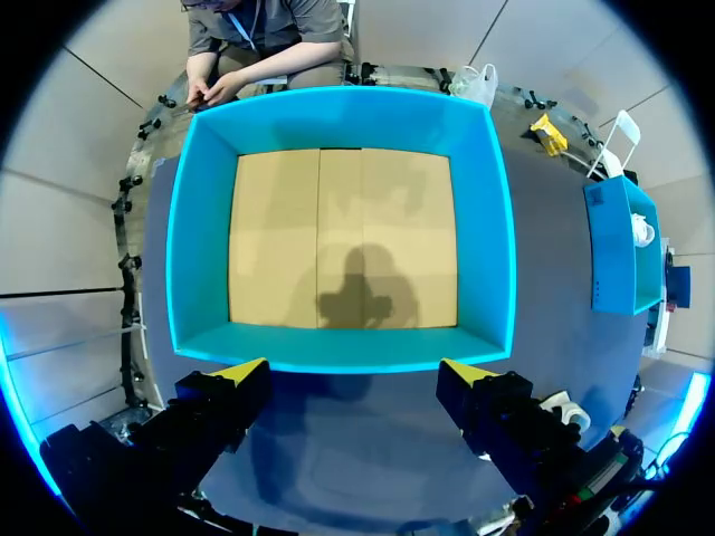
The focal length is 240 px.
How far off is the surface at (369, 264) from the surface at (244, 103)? 27.7 centimetres.
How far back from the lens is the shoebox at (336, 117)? 25.7 centimetres.
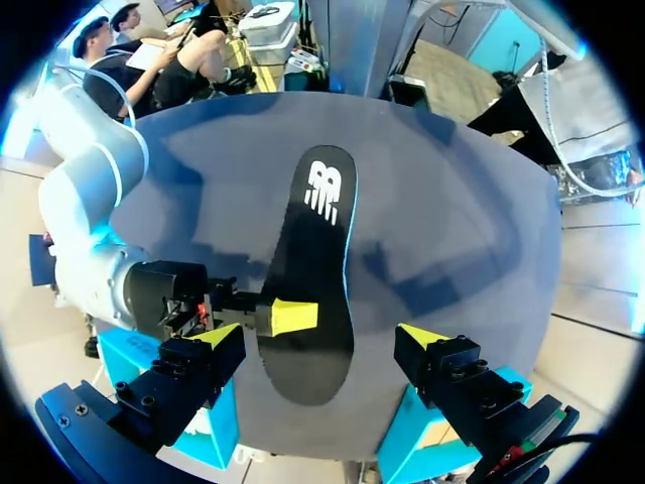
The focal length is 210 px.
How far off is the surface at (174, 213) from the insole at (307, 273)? 41.6 centimetres.
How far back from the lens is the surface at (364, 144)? 39.8 centimetres.
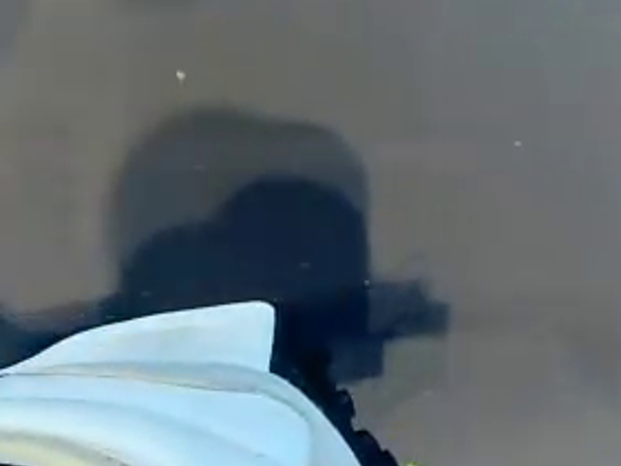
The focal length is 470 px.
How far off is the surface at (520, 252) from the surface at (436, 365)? 7.0 centimetres.
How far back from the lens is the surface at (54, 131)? 20.6 centimetres.
